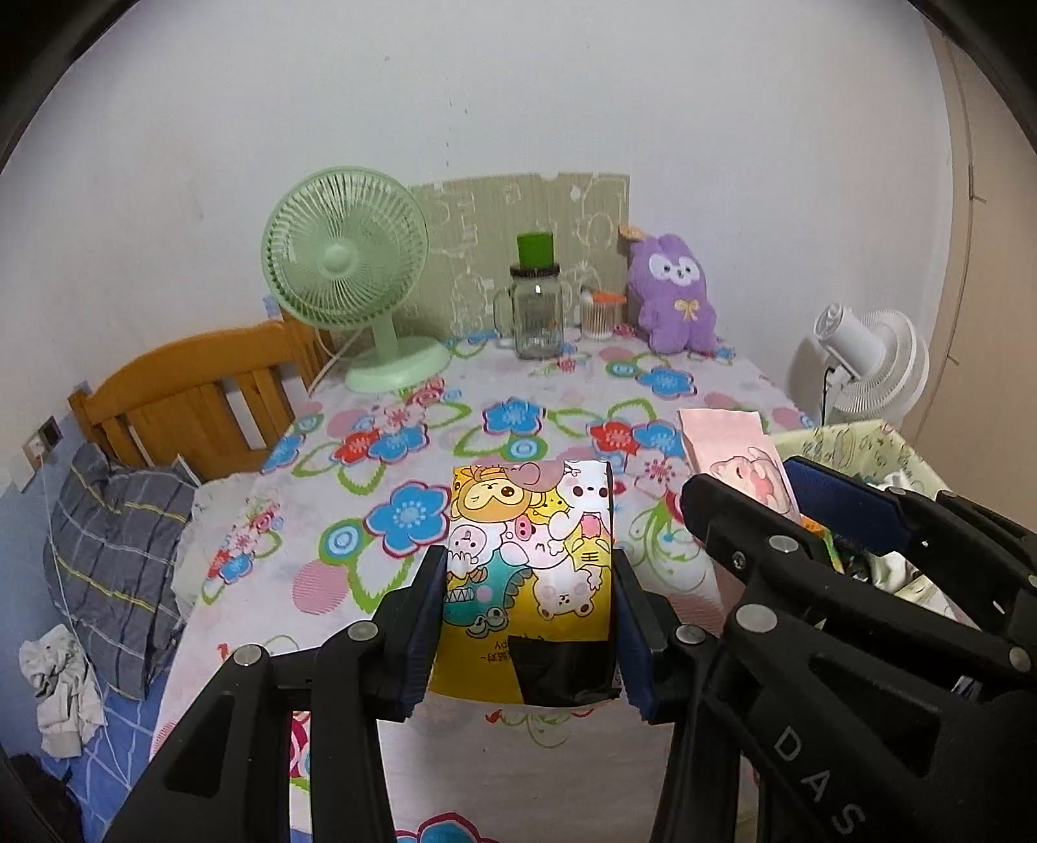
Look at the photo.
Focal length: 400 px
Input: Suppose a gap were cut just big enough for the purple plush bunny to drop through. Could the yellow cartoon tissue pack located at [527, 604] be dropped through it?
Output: yes
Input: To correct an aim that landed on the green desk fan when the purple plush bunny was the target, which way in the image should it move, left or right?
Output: right
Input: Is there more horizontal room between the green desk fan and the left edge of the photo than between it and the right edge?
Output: no
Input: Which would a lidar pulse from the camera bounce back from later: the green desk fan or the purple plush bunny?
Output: the purple plush bunny
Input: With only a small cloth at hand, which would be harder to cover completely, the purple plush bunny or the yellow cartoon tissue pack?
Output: the purple plush bunny
